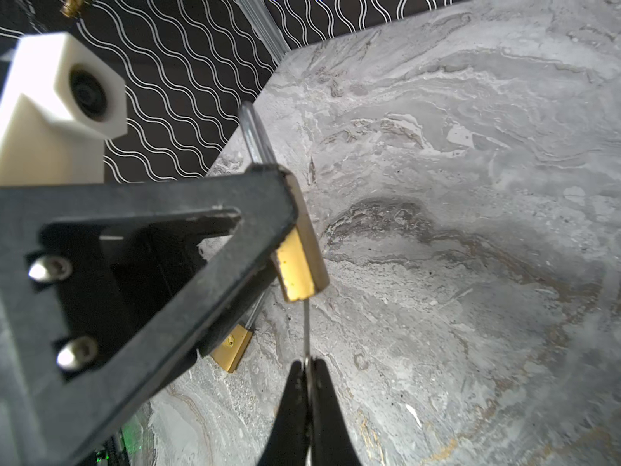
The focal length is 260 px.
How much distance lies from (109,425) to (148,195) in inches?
2.07

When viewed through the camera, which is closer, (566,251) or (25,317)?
(25,317)

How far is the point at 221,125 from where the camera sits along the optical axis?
0.624m

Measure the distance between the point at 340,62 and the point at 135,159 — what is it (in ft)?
1.438

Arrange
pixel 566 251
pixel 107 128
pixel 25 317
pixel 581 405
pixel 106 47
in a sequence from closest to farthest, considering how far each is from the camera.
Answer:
1. pixel 25 317
2. pixel 107 128
3. pixel 581 405
4. pixel 566 251
5. pixel 106 47

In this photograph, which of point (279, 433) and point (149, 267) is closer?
point (279, 433)

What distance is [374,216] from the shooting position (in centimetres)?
28.6

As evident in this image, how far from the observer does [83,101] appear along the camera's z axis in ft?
0.350

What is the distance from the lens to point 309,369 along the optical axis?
8.7 centimetres

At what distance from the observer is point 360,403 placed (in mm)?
216

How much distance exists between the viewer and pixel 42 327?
6.1 cm

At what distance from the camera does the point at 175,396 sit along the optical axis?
1.065 feet

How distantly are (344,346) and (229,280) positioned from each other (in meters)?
0.200

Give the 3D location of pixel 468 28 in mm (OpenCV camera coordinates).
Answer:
(206, -250, 335)

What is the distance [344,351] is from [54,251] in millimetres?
221

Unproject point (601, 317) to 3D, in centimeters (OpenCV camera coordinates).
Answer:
(18.2, 4.9, 16.6)

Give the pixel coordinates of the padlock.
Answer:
[299,258]

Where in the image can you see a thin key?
(306,331)

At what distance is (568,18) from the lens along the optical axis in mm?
265
